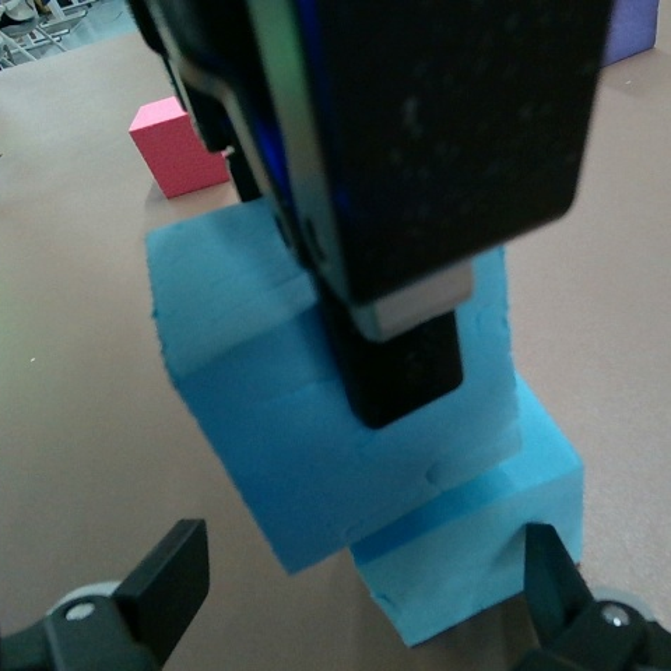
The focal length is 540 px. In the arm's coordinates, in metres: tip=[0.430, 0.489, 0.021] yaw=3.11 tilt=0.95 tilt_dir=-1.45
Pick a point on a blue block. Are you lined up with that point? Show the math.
Blue block: pixel (322, 478)
Spot straight below the gripper: (371, 534)
Error right in the picture ≈ 0.008 m (measured parallel to the ground, though from here the point appears left of the landing spot)
Error up in the picture ≈ -0.020 m (measured parallel to the ground, though from here the point appears above the landing spot)
Picture right, in the arm's axes = (cos(yaw), sin(yaw)) = (cos(3.11), sin(3.11)) = (-1.000, 0.032)
Picture up, in the arm's axes = (-sin(yaw), cos(yaw)) = (-0.032, -1.000)
Move = error right * picture right + error up * picture up = 0.008 * (-1.000, 0.032) + (-0.020) * (-0.032, -1.000) = (-0.007, 0.020) m
Target = tip + move = (0.430, 0.489) + (-0.007, 0.020) = (0.423, 0.509) m
Length of the move = sqrt((-0.007)^2 + 0.020^2) = 0.021 m
Lined up (within 0.02 m)? 0.021 >= 0.02, so no
